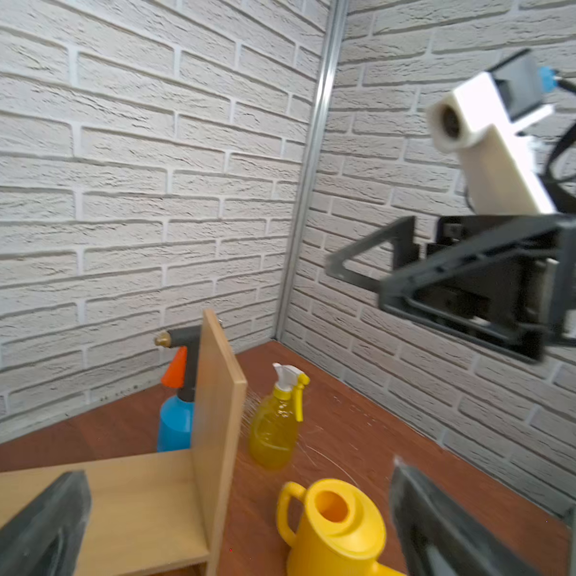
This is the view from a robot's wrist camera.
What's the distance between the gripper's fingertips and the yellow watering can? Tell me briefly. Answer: Measured at the fingertips, my distance to the yellow watering can is 350 mm.
